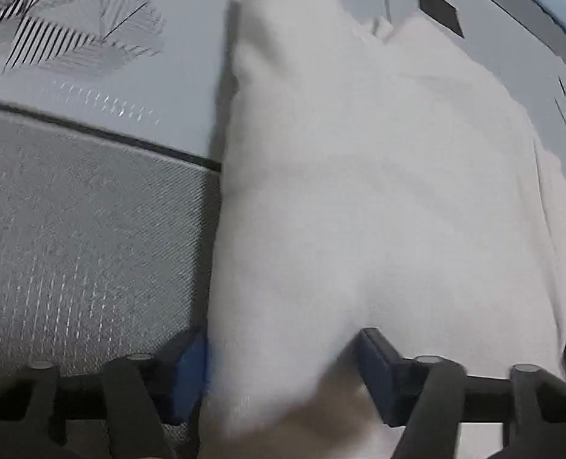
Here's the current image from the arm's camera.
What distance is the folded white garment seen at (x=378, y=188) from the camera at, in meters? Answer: 0.184 meters
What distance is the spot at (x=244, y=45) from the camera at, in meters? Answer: 0.189 meters
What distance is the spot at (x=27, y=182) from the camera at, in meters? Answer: 0.152 meters
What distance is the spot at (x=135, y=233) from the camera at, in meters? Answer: 0.169 meters
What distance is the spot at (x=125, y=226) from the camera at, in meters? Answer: 0.168 meters
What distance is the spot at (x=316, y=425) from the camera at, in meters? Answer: 0.144 meters
